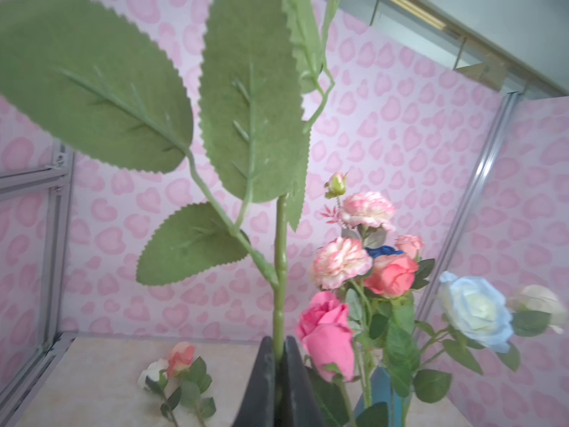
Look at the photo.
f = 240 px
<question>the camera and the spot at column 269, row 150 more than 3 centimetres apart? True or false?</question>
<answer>True</answer>
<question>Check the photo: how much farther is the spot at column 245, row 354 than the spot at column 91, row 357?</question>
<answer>15.3 centimetres</answer>
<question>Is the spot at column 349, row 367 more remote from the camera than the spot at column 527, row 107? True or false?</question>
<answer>False</answer>
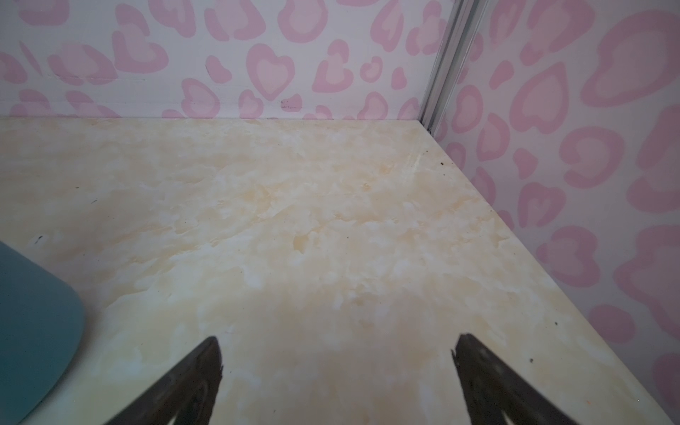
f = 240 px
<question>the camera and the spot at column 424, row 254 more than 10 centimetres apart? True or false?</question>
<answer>True</answer>
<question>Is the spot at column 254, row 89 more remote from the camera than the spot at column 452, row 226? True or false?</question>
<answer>True</answer>
